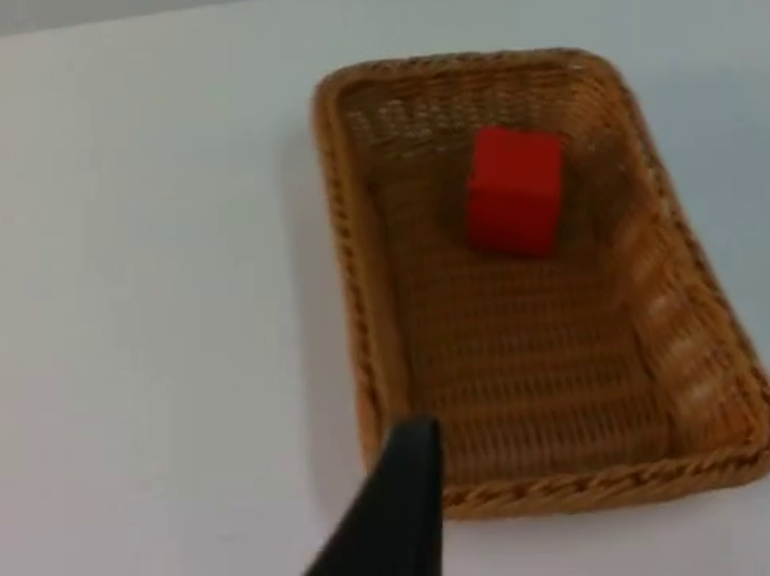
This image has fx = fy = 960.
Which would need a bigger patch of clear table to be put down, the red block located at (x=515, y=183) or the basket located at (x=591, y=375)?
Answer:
the basket
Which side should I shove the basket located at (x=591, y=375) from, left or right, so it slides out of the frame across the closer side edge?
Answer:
left
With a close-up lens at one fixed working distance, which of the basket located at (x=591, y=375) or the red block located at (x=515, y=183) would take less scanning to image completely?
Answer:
the red block
